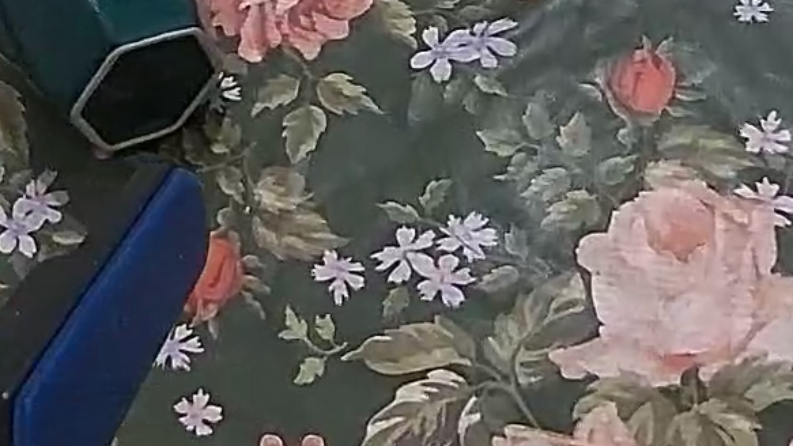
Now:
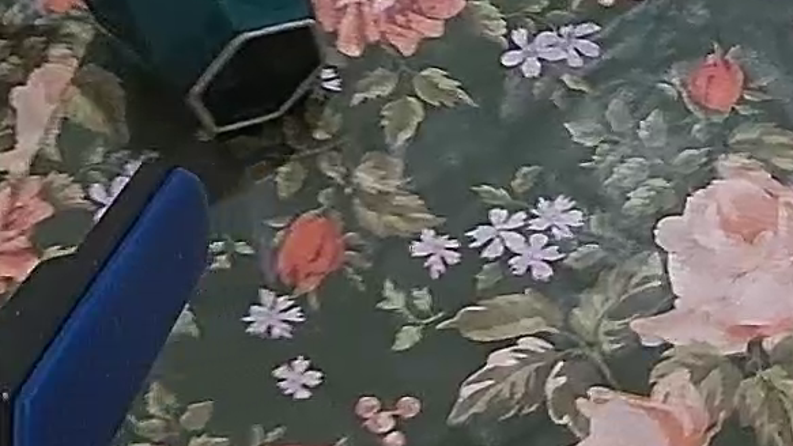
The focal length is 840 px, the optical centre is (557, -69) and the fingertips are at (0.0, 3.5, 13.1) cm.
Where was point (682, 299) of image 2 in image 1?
[608, 325]
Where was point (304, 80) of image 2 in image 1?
[200, 91]
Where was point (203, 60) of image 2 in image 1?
[83, 75]
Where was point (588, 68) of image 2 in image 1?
[503, 69]
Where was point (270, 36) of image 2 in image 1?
[150, 46]
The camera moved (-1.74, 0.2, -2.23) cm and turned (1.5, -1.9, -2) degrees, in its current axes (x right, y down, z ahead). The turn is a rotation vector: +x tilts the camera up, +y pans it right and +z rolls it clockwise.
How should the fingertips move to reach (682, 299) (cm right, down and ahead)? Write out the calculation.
Match in image 1: (608, 325)
Lens distortion: too large to triangulate
Depth ≈ 19.6 cm
Right of the camera ≈ 3.2 cm
Down from the camera ≈ 9.3 cm
From the fingertips = (right, down, depth) − fingertips = (3.2, 9.3, 19.6) − (0.0, 3.5, 13.1) = (3.2, 5.8, 6.5) cm
Is that point where the fingertips would close? no
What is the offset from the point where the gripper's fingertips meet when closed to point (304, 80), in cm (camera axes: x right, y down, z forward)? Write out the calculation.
Match in image 1: (200, 91)
Lens distortion: too large to triangulate
Depth ≈ 22.7 cm
Right of the camera ≈ -7.2 cm
Down from the camera ≈ 4.2 cm
From the fingertips = (right, down, depth) − fingertips = (-7.2, 4.2, 22.7) − (0.0, 3.5, 13.1) = (-7.2, 0.7, 9.6) cm
Is that point where the fingertips would close? no
